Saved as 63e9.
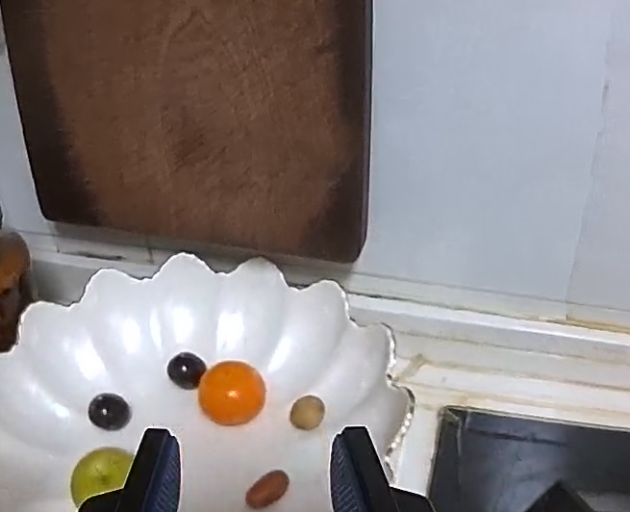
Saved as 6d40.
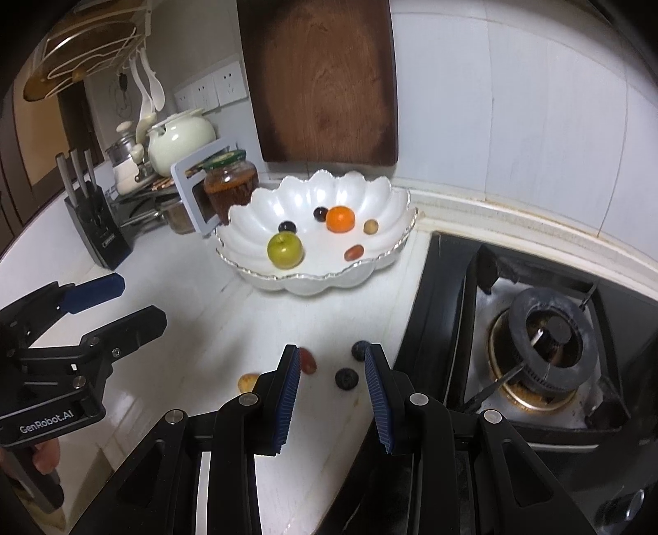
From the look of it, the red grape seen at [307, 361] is nine inches from the camera.
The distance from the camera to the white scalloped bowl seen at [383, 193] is fifteen inches.
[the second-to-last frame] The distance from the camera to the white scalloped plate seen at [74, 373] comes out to sixteen inches.
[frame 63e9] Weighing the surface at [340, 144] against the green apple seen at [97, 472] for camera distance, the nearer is the green apple seen at [97, 472].
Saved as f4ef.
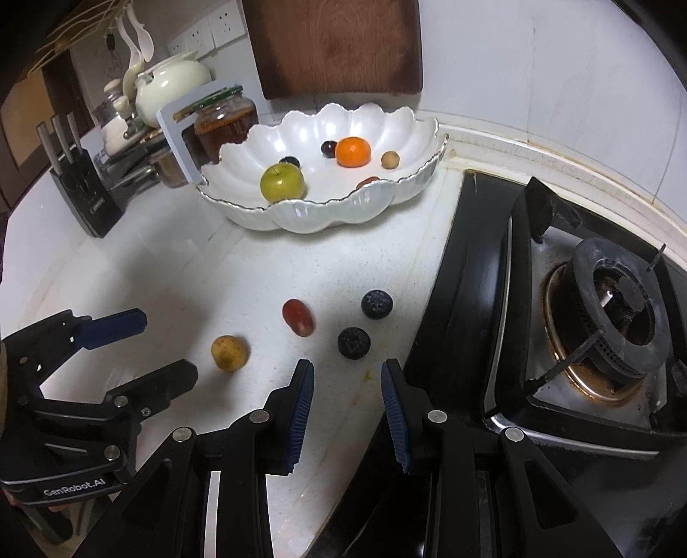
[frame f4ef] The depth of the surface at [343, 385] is six inches.
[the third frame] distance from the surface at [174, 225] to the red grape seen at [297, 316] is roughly eleven inches
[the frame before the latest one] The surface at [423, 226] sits sixteen inches from the camera.
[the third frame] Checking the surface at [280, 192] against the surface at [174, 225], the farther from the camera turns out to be the surface at [174, 225].
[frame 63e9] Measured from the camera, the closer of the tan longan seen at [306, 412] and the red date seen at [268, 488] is the red date.
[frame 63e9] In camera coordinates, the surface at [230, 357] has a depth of seventeen inches.
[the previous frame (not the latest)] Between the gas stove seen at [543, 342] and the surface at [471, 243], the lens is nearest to the gas stove seen at [543, 342].
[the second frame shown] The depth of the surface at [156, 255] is eighteen inches.
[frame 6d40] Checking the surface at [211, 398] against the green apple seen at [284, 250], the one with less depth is the surface at [211, 398].
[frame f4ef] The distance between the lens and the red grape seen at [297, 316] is seven inches.
